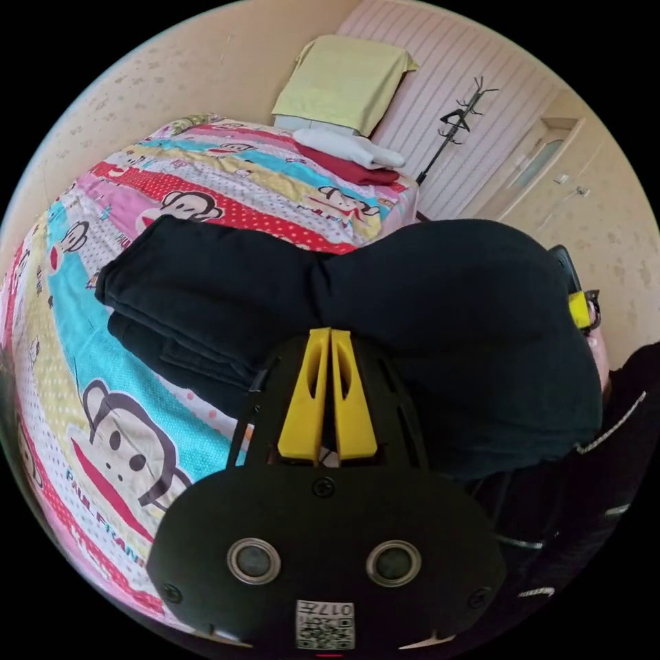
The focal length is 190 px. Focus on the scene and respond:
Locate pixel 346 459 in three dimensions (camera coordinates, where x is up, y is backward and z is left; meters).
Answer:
(-0.043, -0.060, -0.005)

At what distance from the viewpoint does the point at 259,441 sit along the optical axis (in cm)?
6.2

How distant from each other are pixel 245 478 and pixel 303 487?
0.018 meters

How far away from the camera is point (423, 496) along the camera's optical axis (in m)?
0.042

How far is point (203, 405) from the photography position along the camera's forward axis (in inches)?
5.38

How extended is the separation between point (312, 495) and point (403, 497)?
0.026m

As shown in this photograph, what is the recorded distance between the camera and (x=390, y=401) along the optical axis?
0.078 meters

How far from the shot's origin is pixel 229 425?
0.451 ft

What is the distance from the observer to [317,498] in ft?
0.140

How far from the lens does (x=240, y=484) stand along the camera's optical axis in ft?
0.144

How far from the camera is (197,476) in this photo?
0.359 feet

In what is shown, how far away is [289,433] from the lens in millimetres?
66

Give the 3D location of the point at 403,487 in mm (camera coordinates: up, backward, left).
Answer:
(-44, -44, -21)

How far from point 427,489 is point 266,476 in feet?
0.160

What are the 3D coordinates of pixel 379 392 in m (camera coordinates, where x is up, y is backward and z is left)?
(-0.023, -0.081, -0.021)
